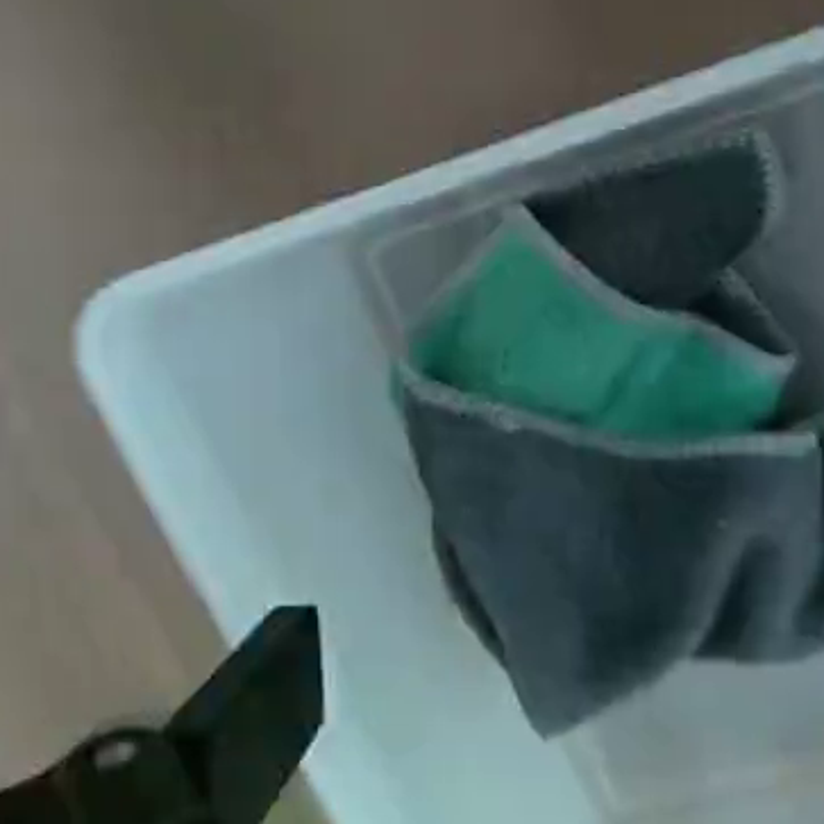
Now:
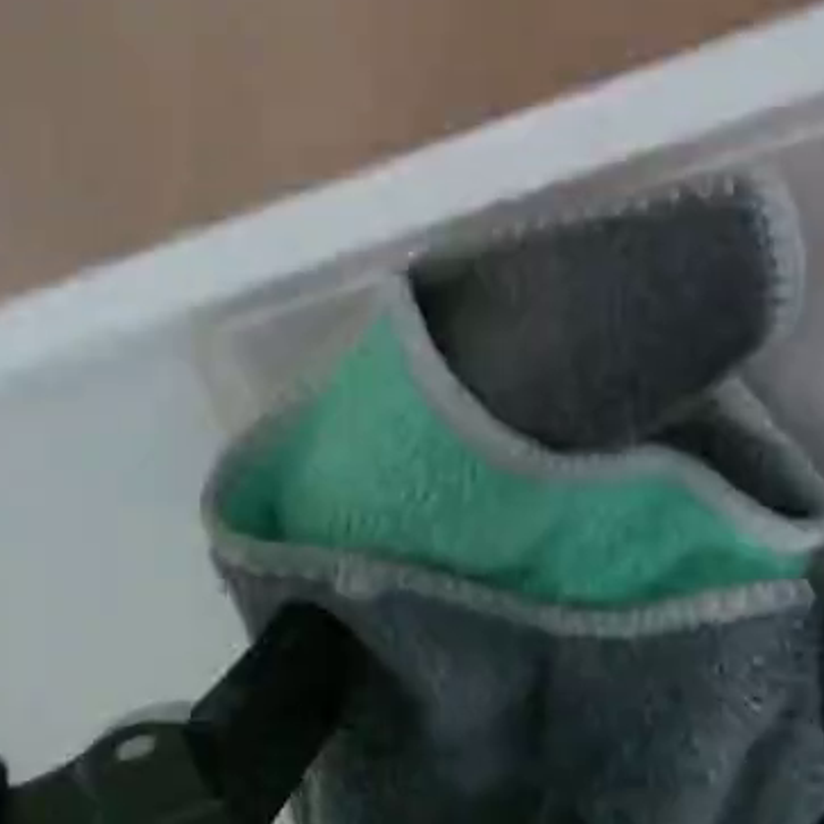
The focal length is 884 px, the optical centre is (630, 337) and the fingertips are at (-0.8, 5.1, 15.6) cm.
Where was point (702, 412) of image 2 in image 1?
[716, 290]
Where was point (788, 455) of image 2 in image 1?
[766, 320]
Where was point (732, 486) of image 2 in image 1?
[735, 337]
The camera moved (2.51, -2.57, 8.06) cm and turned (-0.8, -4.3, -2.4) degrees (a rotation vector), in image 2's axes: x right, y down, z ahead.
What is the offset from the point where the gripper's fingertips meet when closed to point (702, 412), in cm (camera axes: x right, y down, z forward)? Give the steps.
Same point in image 1: (716, 290)
Lens distortion: small
With the camera's turn undone = (716, 290) rotated by (0.8, 4.3, 2.4) degrees = (786, 282)
Parallax in y = 282 − 412 = -130 px
Pixels from centre = 282 − 337 = -55 px
Depth = (focal length × move down − pixels from centre × move ahead) / parallax = (884 × (-2.57) − (-55) × 8.06) / (-130) = (-2271.88 − (-443.3)) / (-130) = -1828.58 / (-130) = 14.1 cm
Right of the camera = (x − centre x) × depth / focal length = (702 − 630) × 14.1 / 884 = 1.1 cm
Down from the camera = (y − centre y) × depth / focal length = (412 − 337) × 14.1 / 884 = 1.2 cm
Offset = (right, down, depth) − fingertips = (1.1, 1.2, 14.1) − (-0.8, 5.1, 15.6) = (1.9, -3.9, -1.5) cm
Between the fingers? no
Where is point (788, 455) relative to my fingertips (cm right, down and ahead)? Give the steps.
Same point in image 1: (766, 320)
Lens distortion: small
With the camera's turn undone = (766, 320) rotated by (0.8, 4.3, 2.4) degrees = (836, 315)
Parallax in y = 315 − 455 = -140 px
Pixels from centre = 315 − 337 = -22 px
Depth = (focal length × move down − pixels from centre × move ahead) / parallax = (884 × (-2.57) − (-22) × 8.06) / (-140) = (-2271.88 − (-177.32)) / (-140) = -2094.56 / (-140) = 15.0 cm
Right of the camera = (x − centre x) × depth / focal length = (788 − 630) × 15.0 / 884 = 2.7 cm
Down from the camera = (y − centre y) × depth / focal length = (455 − 337) × 15.0 / 884 = 2.0 cm
Offset = (right, down, depth) − fingertips = (2.7, 2.0, 15.0) − (-0.8, 5.1, 15.6) = (3.5, -3.1, -0.6) cm
Between the fingers? no
